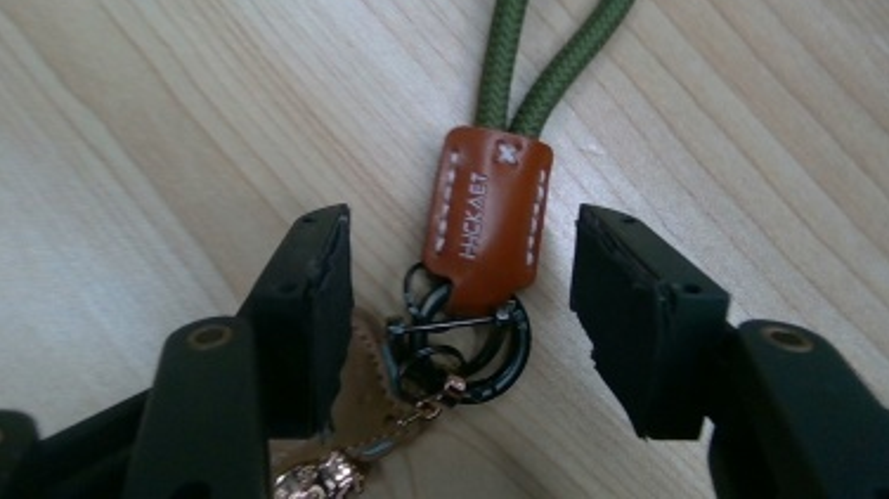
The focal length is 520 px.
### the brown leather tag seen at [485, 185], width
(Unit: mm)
From the image, the width of the brown leather tag seen at [485, 185] is estimated at 25 millimeters.

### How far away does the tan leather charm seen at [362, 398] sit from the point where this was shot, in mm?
From the viewpoint of this photo, the tan leather charm seen at [362, 398] is 114 millimeters away.

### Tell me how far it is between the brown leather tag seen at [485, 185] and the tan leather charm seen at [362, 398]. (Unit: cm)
The actual distance between the brown leather tag seen at [485, 185] and the tan leather charm seen at [362, 398] is close to 5.4 centimeters.

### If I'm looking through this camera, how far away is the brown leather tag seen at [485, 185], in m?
The range from the camera to the brown leather tag seen at [485, 185] is 0.109 meters.

